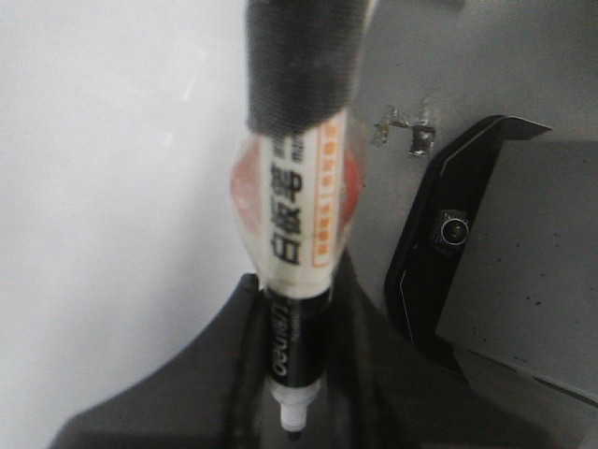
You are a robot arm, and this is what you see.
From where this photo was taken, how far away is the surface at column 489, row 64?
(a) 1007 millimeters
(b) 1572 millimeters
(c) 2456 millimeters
a
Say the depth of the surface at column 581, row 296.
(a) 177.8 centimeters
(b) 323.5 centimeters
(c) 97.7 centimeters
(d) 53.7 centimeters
d
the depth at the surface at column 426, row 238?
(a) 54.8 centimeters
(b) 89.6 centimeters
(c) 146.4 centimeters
b
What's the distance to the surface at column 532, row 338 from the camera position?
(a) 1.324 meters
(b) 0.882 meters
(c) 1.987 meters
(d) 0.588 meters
d
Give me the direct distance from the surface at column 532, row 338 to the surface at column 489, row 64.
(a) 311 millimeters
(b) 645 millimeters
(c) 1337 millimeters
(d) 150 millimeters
b
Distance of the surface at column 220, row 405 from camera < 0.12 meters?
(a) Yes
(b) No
a
